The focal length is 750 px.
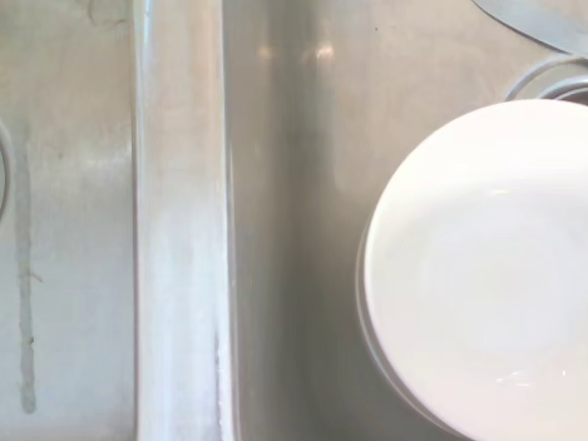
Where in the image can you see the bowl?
[535, 278]

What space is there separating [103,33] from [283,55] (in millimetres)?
114

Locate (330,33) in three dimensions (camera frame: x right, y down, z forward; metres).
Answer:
(0.022, -0.110, 0.445)

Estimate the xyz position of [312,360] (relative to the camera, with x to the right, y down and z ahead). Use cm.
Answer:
(1.0, 7.7, 41.3)

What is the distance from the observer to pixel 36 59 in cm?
46.3

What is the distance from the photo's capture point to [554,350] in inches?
12.64

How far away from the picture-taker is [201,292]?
241mm

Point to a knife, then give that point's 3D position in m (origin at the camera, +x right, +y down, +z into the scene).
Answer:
[586,40], at (0.170, -0.105, 0.434)

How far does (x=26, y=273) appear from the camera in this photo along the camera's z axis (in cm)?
44.7

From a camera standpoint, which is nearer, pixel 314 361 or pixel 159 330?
pixel 159 330

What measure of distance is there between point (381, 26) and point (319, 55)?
4.1 cm

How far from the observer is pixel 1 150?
0.461 meters

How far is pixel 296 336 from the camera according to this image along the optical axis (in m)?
0.405

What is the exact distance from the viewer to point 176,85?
0.823ft

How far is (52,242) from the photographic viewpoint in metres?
0.448

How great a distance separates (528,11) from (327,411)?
25.8cm

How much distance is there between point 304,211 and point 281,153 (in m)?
0.035

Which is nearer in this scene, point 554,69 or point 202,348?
point 202,348
